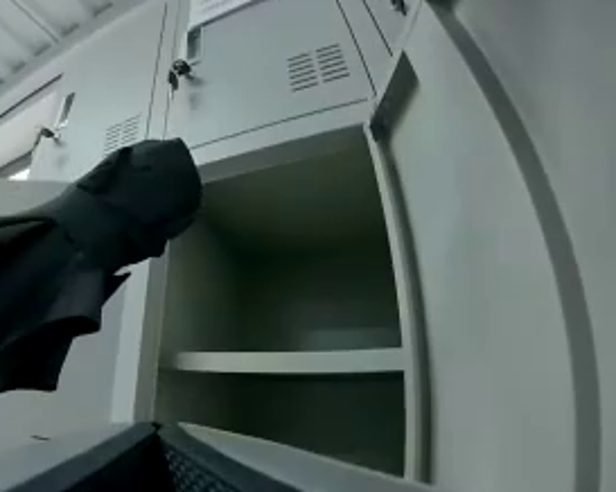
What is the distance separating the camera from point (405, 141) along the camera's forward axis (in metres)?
0.305

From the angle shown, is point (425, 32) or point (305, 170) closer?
point (425, 32)

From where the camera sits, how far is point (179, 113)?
16.46 inches

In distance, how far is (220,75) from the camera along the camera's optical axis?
0.427 m

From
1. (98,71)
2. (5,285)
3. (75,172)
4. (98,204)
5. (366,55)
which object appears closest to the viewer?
(5,285)

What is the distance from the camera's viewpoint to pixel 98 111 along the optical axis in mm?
479

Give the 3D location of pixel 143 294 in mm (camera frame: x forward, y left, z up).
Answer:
(325, 168, -52)

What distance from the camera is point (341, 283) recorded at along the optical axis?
701 mm

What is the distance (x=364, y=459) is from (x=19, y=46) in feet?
7.914

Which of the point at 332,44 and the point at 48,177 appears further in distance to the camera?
the point at 48,177

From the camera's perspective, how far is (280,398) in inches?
25.33

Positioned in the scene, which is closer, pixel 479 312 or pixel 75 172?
pixel 479 312

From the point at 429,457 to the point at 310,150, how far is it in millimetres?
294

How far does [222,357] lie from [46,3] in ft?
6.552

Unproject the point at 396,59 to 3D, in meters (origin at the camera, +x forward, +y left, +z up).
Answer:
(0.269, -0.077, 0.144)

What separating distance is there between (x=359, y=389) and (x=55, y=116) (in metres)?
0.792

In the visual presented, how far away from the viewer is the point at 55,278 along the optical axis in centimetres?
11.6

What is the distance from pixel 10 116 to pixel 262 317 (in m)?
2.059

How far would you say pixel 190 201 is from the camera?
0.199m

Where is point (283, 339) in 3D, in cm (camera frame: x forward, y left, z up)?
(68.0, 4.3, -18.5)

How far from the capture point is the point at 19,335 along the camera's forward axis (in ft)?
0.313

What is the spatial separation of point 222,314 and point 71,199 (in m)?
0.445

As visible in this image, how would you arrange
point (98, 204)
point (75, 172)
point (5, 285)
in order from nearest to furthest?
point (5, 285) → point (98, 204) → point (75, 172)
